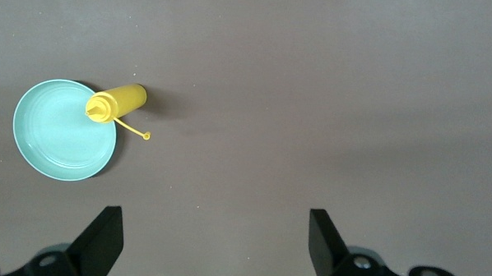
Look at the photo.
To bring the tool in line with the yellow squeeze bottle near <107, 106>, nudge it left.
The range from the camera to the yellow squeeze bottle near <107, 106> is 18.3 inches.
